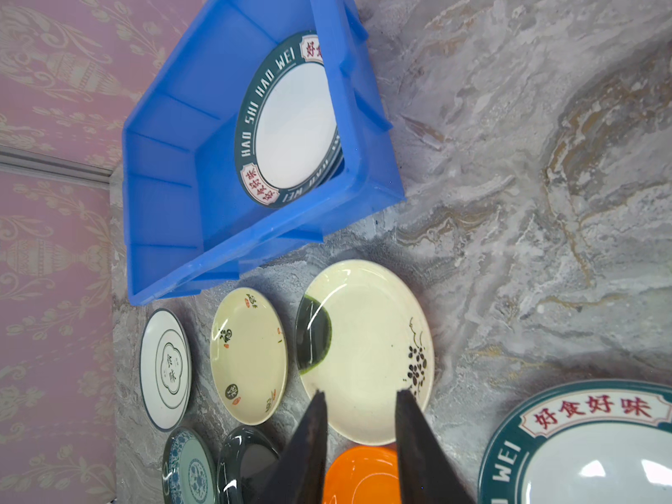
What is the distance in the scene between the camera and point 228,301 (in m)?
0.389

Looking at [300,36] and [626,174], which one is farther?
[300,36]

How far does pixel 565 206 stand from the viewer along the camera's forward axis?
0.584 feet

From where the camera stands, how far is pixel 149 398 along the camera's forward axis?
0.525 metres

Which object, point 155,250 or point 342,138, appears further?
point 155,250

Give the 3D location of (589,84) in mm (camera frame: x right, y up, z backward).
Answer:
(169, 105, -172)

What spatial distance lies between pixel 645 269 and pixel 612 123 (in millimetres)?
87

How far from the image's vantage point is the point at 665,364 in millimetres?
147

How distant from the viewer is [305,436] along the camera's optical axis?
7.9 cm

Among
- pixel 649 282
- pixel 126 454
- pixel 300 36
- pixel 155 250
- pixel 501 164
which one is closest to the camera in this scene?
pixel 649 282

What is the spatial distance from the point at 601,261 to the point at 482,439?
145 millimetres

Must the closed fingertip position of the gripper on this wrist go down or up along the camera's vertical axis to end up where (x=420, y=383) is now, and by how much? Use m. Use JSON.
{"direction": "down", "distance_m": 0.052}

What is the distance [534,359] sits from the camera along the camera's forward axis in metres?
0.187

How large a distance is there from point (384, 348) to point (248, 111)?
1.015ft

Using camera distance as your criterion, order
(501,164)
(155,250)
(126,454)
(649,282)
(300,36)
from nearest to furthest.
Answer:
(649,282), (501,164), (300,36), (155,250), (126,454)

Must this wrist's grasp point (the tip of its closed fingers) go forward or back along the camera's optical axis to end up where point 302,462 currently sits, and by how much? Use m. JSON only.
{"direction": "back", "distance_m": 0.025}

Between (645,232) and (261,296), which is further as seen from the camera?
(261,296)

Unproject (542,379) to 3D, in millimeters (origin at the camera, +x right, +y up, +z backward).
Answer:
(142, -81, -183)

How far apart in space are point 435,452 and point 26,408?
885 mm

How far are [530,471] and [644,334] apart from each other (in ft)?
0.358

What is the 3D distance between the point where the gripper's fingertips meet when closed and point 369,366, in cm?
18.4

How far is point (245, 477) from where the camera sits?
350mm

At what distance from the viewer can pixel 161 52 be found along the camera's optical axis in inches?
20.33

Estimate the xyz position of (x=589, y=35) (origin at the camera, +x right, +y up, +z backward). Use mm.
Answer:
(170, 136, -172)

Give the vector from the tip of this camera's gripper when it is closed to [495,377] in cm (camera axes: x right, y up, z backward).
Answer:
(11.1, -3.9, -10.7)

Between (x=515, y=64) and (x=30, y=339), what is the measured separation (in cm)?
94.7

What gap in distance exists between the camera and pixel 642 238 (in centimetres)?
15.4
